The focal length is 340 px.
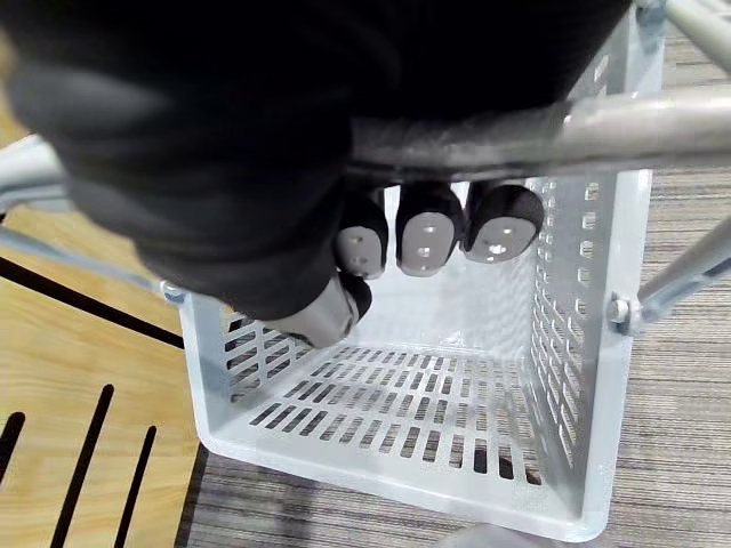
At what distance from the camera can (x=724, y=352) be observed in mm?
510

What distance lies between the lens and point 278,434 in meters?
0.268

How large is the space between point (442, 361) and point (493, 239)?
308 mm

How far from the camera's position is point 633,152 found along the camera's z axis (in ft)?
0.181

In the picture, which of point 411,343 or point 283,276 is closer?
point 283,276

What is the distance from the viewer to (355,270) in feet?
0.336

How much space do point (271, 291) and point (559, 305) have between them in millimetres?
238

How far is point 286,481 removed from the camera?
24.75 inches

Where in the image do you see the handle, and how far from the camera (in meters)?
[537,133], 0.058 meters

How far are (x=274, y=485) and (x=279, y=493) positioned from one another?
0.016 m

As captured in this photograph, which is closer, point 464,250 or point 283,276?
point 283,276

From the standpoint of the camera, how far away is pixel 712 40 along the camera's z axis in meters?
0.086

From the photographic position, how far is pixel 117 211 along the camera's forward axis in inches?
2.12

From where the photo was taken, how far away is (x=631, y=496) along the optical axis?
1.673 feet

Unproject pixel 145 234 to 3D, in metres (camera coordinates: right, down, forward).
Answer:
(-0.035, -0.009, 0.057)

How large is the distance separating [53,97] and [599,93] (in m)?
0.208

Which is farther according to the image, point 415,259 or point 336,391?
point 336,391

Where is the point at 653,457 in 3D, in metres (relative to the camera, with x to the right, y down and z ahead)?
(0.448, 0.256, 0.512)
